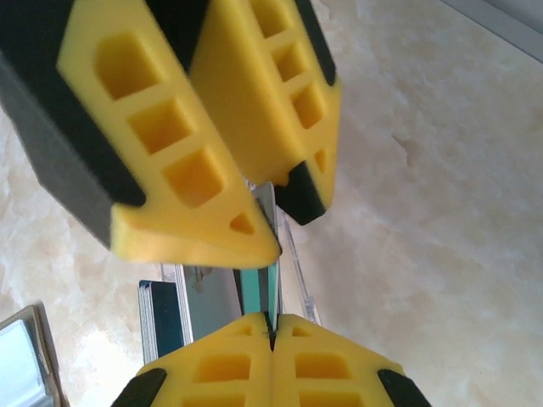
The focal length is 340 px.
What is the depth value of point [540, 259]?
A. 0.33 metres
B. 0.12 metres
C. 0.20 metres
D. 0.08 metres
C.

Can you measure point [540, 259] to point [503, 361]?
A. 0.10 metres
B. 0.06 metres
B.

Work out which of point [160, 90] and point [503, 361] is closer to the camera.
A. point [160, 90]
B. point [503, 361]
A.

Estimate the distance from the camera to point [315, 375].
A. 0.03 metres
B. 0.29 metres
C. 0.07 metres
D. 0.14 metres
C.

Tell me the distance from the viewpoint to point [535, 115].
A. 0.23 metres
B. 0.13 metres
A.

what is distance of point [521, 228] to the camera
A. 0.05 metres
B. 0.21 metres
C. 0.13 metres
D. 0.08 metres
B.

What's the distance to point [503, 260] from the camera position?
A. 0.20 metres
B. 0.13 metres
A.

How far is point [503, 260] from point [315, 375]?
A. 0.19 metres
B. 0.12 metres
C. 0.07 metres
A.

